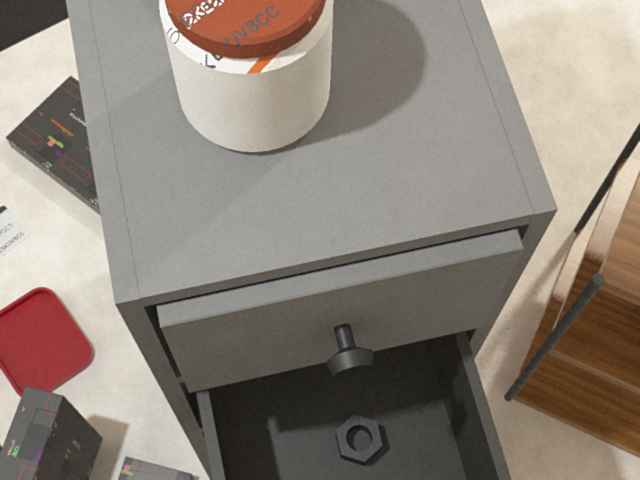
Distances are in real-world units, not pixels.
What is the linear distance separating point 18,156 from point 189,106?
0.768 m

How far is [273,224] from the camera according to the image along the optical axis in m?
0.500

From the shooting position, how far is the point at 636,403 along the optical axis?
42.08 inches

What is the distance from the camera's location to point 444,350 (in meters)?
0.721

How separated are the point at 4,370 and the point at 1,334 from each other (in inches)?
1.88

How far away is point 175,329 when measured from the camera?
1.644 ft

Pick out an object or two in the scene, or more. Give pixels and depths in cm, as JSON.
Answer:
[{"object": "tray", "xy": [41, 342], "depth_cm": 110.1}]

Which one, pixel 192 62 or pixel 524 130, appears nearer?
pixel 192 62

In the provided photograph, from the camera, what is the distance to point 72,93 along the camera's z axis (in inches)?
47.43

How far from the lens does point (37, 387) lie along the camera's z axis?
3.544 ft

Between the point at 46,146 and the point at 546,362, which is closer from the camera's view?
the point at 546,362

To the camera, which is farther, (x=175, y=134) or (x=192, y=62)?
(x=175, y=134)

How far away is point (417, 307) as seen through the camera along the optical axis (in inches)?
22.17

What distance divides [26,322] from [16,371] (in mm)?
58

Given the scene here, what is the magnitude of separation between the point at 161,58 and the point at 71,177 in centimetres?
65.3

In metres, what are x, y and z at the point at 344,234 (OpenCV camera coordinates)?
(0.013, -0.003, 0.498)

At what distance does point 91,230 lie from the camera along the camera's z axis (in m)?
1.161

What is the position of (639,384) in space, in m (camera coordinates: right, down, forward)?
(0.296, 0.134, 0.896)
